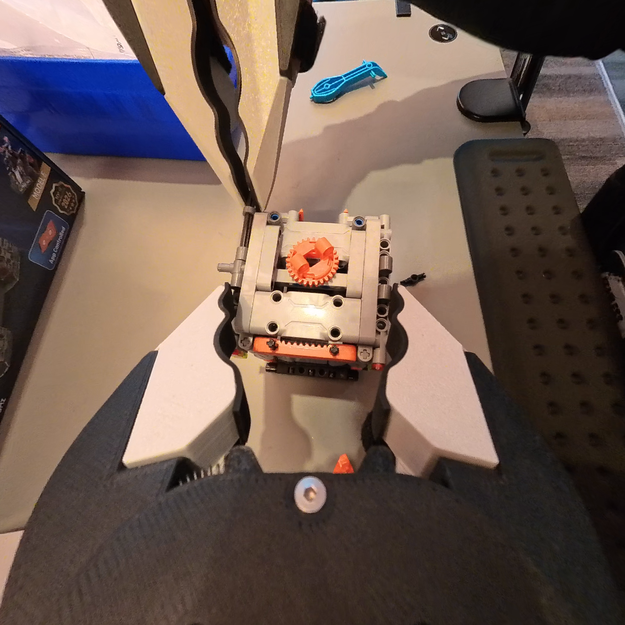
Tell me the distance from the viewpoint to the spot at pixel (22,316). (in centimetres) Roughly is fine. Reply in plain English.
The z-distance from the camera to the spot at pixel (22,316) is 23 centimetres.
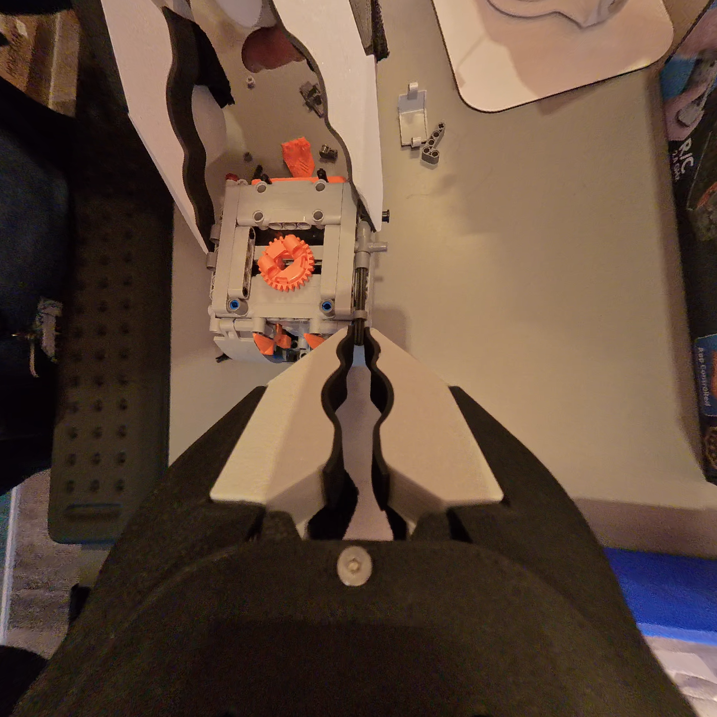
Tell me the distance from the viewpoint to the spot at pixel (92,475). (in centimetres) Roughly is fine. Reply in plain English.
The z-distance from the camera to the spot at pixel (92,475) is 25 centimetres.
